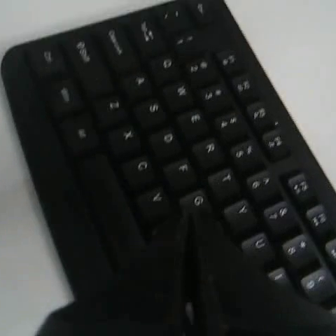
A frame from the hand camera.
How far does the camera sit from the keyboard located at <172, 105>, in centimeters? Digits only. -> 18.8
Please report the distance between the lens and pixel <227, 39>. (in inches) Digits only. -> 8.1
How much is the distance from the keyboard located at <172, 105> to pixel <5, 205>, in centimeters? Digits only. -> 10.1
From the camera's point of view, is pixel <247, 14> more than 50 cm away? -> no
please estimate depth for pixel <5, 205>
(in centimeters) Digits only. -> 18.2
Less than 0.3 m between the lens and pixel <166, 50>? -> yes
